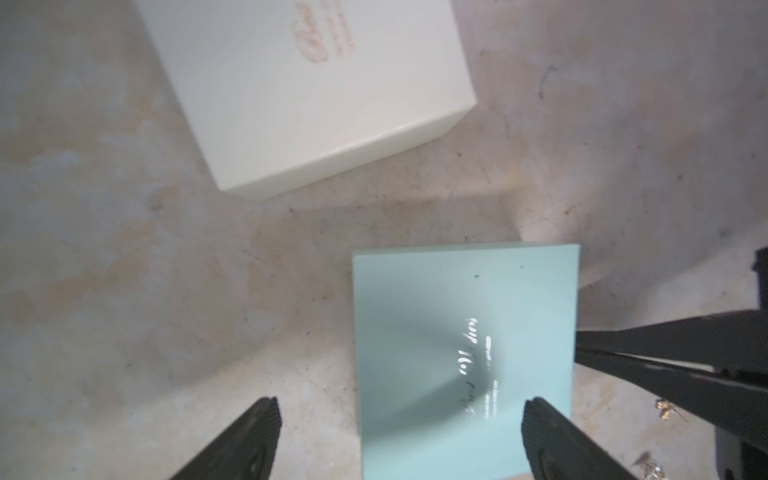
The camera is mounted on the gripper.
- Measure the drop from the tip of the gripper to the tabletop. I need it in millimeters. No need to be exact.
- Roughly 38mm
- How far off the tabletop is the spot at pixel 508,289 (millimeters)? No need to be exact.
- Roughly 37mm
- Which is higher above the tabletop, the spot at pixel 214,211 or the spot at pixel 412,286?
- The spot at pixel 412,286
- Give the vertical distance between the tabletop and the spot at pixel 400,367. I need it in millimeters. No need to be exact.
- Roughly 36mm
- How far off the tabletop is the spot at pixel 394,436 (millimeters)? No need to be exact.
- Roughly 37mm
